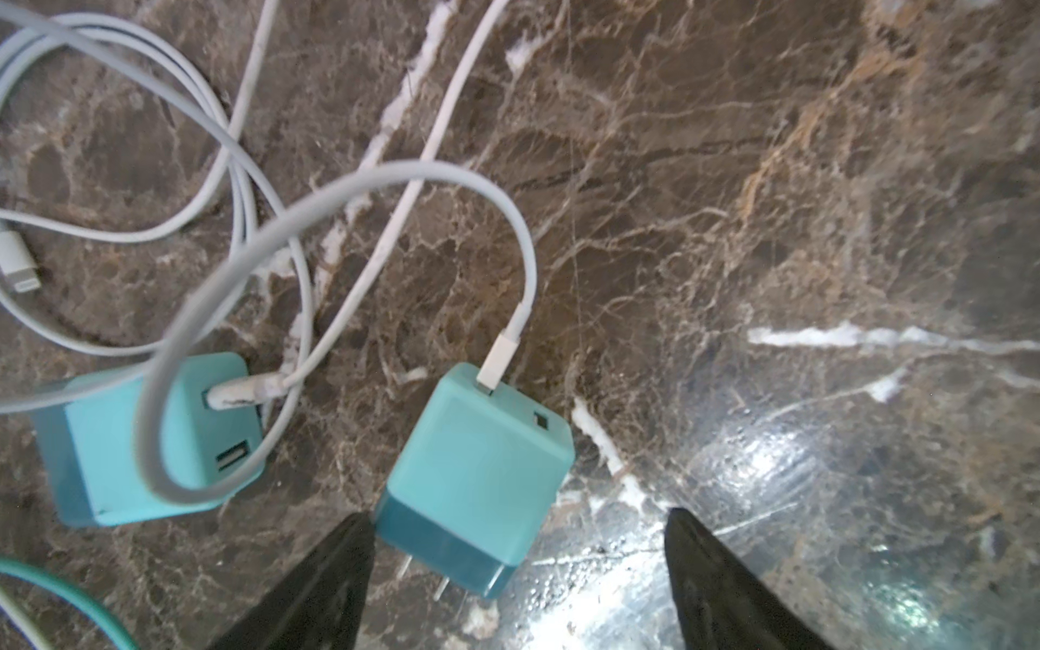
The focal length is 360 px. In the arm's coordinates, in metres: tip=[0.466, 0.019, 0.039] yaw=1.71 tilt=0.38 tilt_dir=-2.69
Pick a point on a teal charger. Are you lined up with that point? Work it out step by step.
Teal charger: at (485, 461)
Spot straight below the gripper: (515, 528)
Offset right in the image ≈ -0.007 m
Offset up in the image ≈ 0.017 m
Image right, in the arm's axes = (cos(yaw), sin(yaw)) = (cos(1.71), sin(1.71)) = (-0.139, 0.990)
Image up, in the arm's axes = (-sin(yaw), cos(yaw)) = (-0.990, -0.139)
Move = offset right * image right + offset up * image up = -0.007 * (-0.139, 0.990) + 0.017 * (-0.990, -0.139) = (-0.016, -0.009) m
New position = tip + move = (0.466, 0.019) + (-0.016, -0.009) = (0.450, 0.010) m
Distance to move = sqrt((-0.016)^2 + (-0.009)^2) = 0.018 m
Lined up (within 0.02 m)? 0.018 < 0.02, so yes
